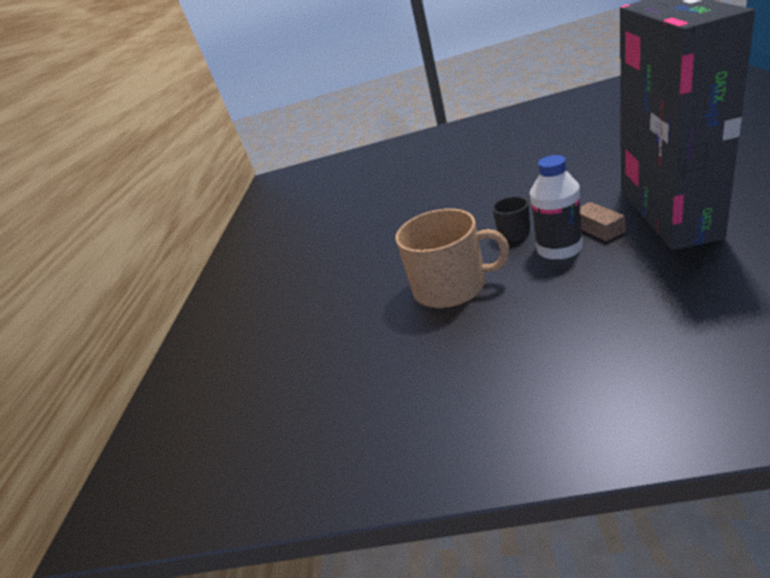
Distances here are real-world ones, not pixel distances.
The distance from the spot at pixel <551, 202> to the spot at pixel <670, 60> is 177 mm.
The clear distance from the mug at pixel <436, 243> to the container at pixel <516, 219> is 63 mm.
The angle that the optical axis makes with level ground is 33 degrees.
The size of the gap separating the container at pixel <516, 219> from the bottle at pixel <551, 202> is 23 mm.
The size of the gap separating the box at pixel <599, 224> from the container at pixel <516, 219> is 55 mm.
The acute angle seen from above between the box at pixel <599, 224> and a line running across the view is 66 degrees.
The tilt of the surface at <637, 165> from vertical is 0 degrees.
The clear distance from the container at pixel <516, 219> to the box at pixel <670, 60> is 137 mm.
